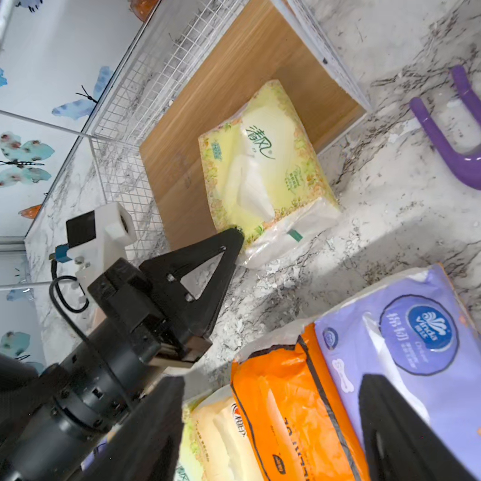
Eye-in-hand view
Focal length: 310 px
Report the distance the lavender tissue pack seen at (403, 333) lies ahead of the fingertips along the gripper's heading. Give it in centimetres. 8.5 centimetres
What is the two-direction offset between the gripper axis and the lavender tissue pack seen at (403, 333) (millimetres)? 88 millimetres right / 59 millimetres down
